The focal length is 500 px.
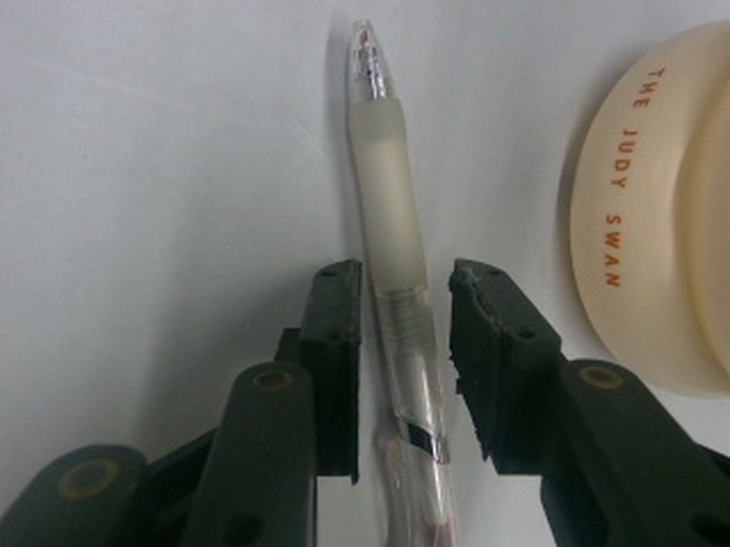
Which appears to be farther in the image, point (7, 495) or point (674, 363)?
point (674, 363)

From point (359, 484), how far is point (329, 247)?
55mm

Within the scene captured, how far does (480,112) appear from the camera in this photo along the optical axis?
120 mm

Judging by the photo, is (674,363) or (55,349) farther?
(674,363)

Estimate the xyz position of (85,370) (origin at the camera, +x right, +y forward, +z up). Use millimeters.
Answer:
(-49, 86, -17)

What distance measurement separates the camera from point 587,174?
0.122m

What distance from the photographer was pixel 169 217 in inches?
3.55

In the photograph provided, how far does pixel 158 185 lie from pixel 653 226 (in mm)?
102

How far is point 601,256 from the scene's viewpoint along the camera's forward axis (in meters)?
0.118

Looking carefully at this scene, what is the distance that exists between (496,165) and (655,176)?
0.035 m

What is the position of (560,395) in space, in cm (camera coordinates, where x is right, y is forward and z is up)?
(2.7, 6.8, -1.7)

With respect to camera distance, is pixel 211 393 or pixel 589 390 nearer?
pixel 589 390

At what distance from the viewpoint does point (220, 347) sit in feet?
0.316

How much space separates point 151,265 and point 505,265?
8.4 centimetres

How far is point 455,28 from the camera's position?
11.5 cm

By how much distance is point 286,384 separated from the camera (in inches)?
2.57

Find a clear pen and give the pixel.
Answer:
(395, 297)

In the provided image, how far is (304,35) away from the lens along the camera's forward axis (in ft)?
0.324
